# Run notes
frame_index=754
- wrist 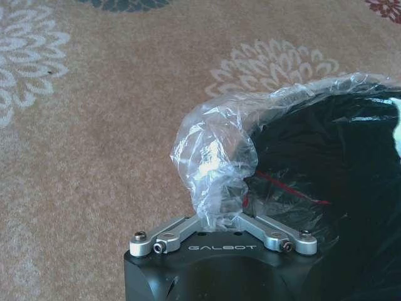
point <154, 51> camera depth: 58.8 cm
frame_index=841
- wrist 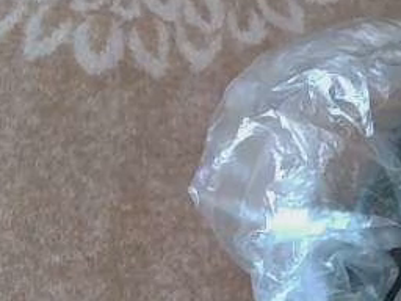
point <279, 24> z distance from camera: 55.8 cm
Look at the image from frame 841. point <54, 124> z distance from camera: 48.9 cm
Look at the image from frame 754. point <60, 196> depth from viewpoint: 41.1 cm
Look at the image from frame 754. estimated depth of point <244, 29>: 68.2 cm
